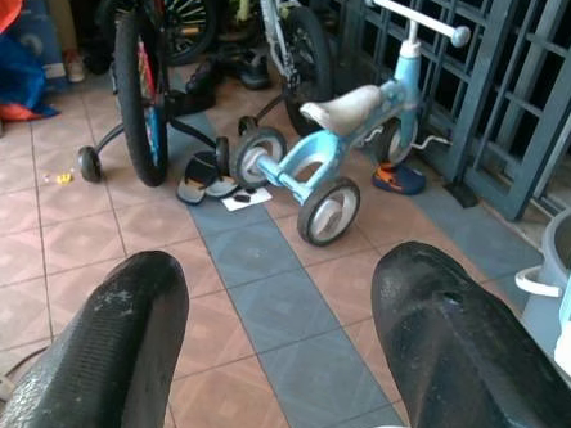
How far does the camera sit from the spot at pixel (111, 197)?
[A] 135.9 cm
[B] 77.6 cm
[A] 135.9 cm
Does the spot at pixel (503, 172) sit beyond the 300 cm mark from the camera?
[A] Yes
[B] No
[B] No
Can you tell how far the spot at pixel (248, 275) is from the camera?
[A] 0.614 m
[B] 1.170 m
[B] 1.170 m
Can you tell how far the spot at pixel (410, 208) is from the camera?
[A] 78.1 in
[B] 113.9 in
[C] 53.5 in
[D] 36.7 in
[C] 53.5 in
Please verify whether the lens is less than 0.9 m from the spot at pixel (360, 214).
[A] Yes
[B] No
[B] No
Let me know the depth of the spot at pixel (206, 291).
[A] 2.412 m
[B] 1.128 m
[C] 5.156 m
[B] 1.128 m
